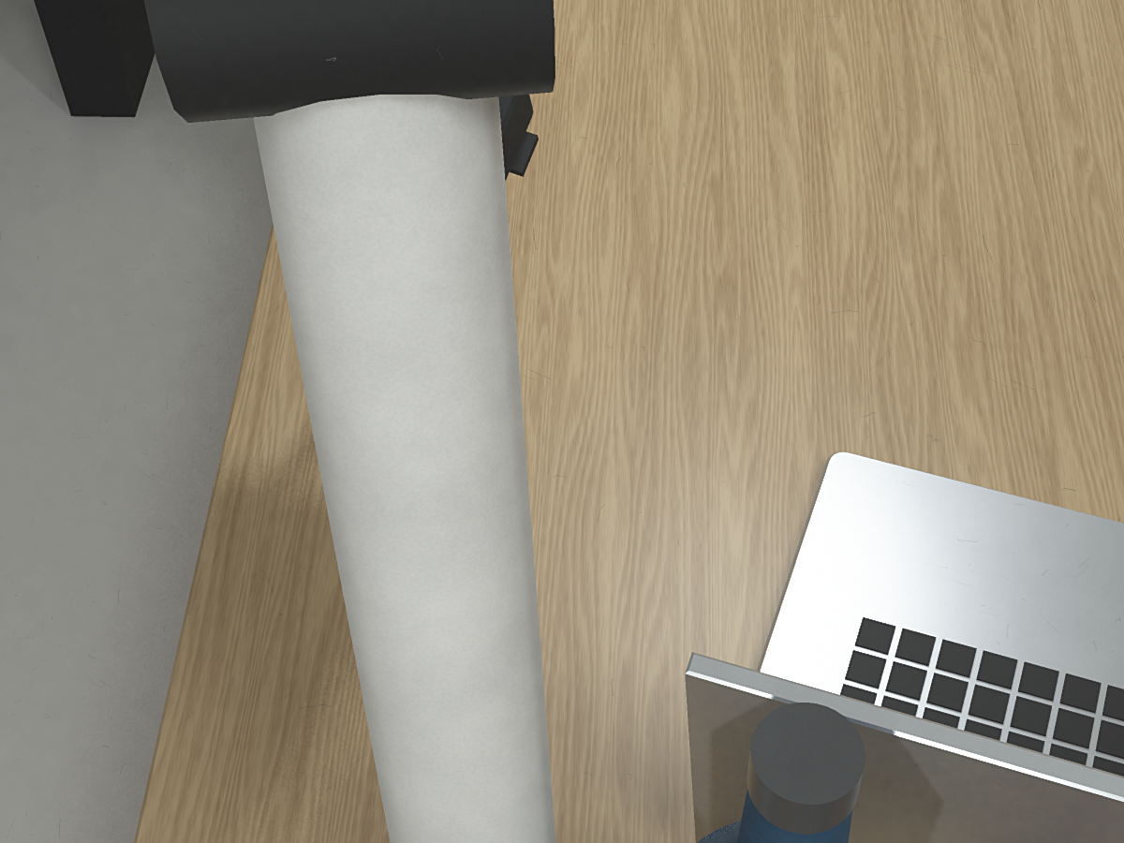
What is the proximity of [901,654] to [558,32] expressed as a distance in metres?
0.501

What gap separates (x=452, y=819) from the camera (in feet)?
1.516

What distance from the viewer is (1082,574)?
834mm

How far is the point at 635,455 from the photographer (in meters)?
0.902

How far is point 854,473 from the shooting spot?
0.875 metres

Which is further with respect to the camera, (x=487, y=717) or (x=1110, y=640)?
(x=1110, y=640)

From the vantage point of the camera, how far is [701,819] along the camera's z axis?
2.321ft

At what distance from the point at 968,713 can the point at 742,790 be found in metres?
0.175

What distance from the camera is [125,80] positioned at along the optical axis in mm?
2404

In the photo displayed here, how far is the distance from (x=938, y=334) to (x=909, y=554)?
157 millimetres

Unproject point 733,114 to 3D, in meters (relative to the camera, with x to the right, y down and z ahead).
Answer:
(0.105, -0.188, 1.065)

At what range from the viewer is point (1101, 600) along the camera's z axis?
82.4 centimetres

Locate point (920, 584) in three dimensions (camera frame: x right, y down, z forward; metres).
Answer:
(0.171, 0.078, 0.833)

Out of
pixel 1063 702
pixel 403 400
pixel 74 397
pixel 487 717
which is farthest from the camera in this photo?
pixel 74 397

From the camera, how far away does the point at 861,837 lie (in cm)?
65.8

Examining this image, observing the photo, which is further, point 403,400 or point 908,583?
point 908,583

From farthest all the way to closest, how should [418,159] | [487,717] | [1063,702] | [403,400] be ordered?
1. [1063,702]
2. [487,717]
3. [403,400]
4. [418,159]

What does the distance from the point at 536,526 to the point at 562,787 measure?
0.474ft

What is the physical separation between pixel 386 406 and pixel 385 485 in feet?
0.077

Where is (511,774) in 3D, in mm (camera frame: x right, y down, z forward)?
(-13, 93, 457)

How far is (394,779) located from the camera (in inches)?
18.07

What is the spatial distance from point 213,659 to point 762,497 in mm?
283

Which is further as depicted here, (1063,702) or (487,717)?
(1063,702)
